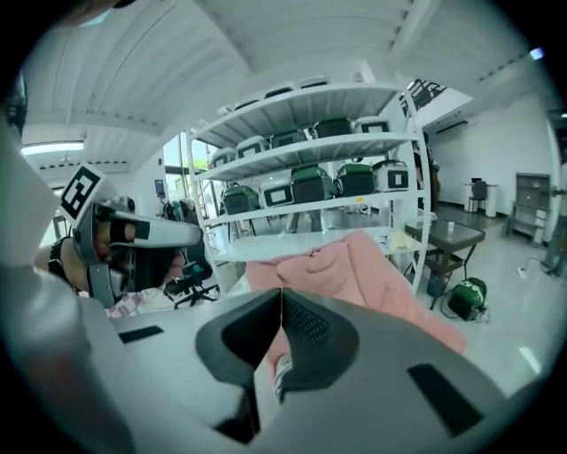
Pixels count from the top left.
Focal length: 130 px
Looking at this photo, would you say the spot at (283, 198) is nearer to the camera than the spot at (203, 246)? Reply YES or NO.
YES
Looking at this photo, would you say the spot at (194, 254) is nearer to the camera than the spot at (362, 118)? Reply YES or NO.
NO
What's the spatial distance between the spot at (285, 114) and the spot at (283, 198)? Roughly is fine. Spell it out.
seventy-nine centimetres
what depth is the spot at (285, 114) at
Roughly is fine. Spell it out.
one hundred two centimetres
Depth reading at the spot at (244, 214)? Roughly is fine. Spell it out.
one hundred five centimetres
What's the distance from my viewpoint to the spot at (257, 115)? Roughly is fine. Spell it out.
ninety-six centimetres
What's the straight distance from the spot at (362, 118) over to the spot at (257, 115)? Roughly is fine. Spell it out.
eighty-nine centimetres
